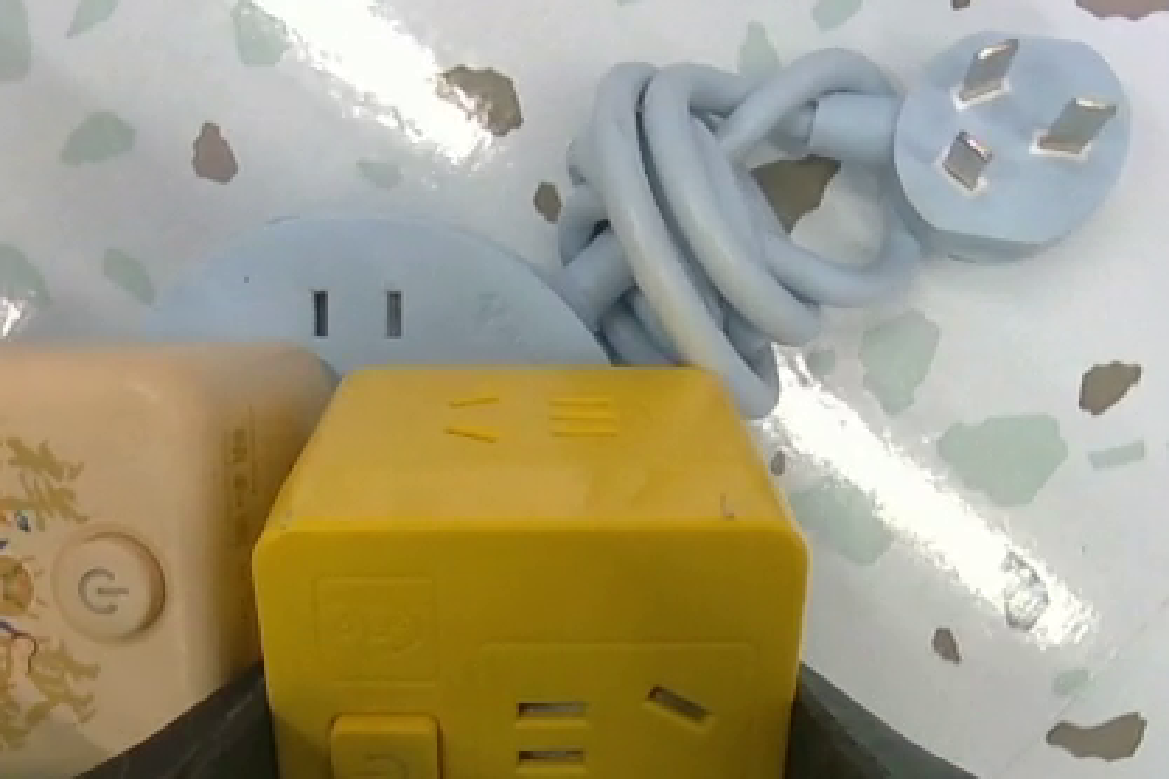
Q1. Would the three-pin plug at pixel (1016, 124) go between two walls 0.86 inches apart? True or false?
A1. False

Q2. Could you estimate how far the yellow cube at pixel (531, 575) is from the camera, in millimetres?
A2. 117 millimetres

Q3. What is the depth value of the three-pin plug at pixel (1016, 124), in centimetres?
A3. 19.2 centimetres

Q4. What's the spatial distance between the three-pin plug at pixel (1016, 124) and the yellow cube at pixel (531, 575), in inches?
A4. 5.4 inches

